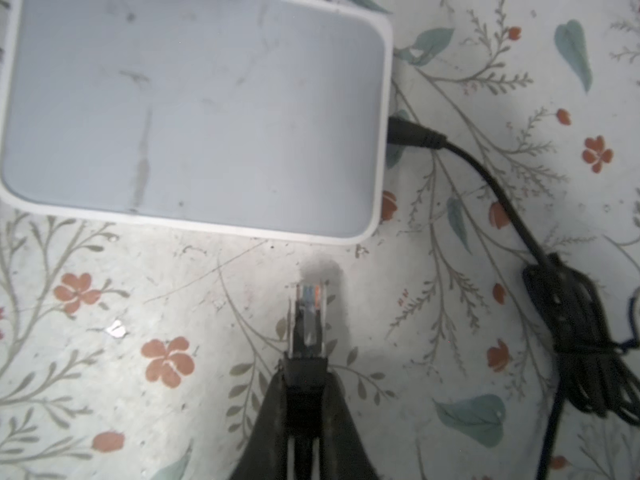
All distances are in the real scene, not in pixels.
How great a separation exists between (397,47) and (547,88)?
7.4cm

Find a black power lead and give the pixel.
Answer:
(413, 135)

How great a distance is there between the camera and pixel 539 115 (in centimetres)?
12.6

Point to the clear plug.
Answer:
(309, 307)

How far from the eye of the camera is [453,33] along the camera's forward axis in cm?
11.7

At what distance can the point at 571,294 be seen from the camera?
11.1cm

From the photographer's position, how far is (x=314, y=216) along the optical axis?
8.1 cm

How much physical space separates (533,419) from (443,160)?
0.362ft

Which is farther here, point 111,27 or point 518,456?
point 518,456

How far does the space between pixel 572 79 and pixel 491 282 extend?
3.84 inches

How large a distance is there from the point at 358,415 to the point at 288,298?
5.0cm

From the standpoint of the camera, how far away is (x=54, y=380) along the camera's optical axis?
82 millimetres

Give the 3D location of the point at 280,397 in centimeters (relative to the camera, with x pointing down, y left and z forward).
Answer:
(4.1, 1.1, 7.5)

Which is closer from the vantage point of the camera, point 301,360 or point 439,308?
point 301,360

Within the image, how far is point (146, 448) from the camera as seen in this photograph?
88mm

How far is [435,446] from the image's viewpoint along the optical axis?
0.111 metres

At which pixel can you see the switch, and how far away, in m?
[193, 116], 0.074 m

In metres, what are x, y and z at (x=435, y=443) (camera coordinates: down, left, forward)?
(0.076, -0.045, 0.111)

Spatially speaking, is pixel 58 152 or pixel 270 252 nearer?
pixel 58 152

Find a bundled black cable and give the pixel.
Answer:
(584, 332)

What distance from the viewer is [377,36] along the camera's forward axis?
0.289 ft
